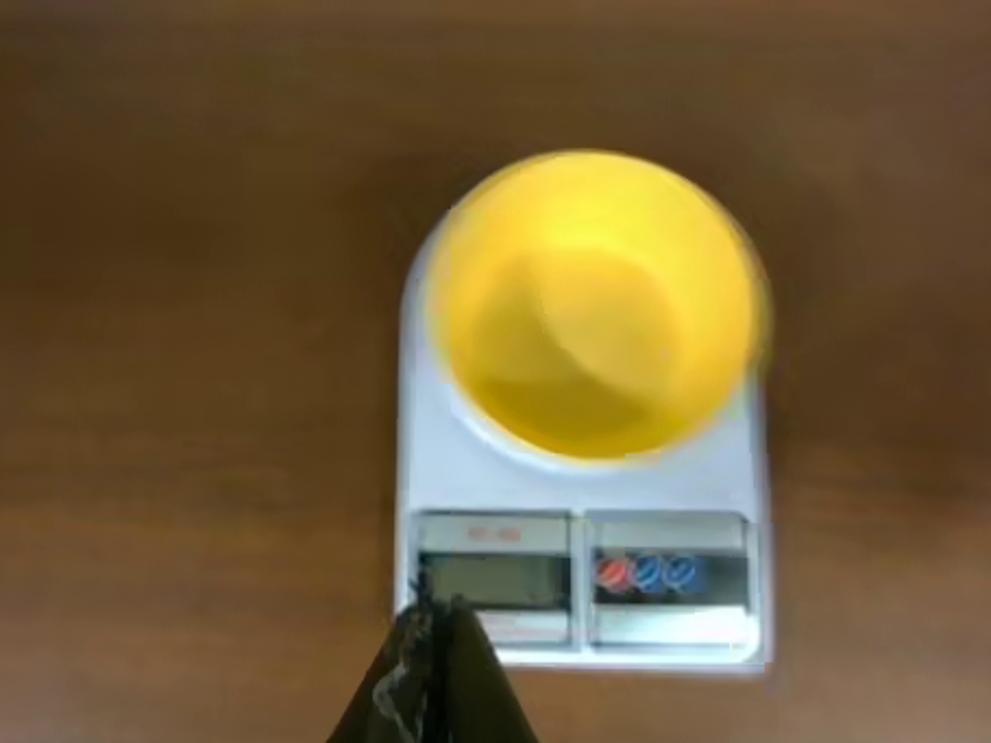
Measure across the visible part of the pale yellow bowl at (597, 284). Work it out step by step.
True size ≈ 12.0 cm
Opposite edges: (497, 175), (694, 430)
Size in the image = √((694 − 497)² + (430 − 175)²) = 322 px
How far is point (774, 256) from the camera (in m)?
0.346
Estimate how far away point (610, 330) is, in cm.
29.6
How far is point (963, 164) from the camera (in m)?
0.356
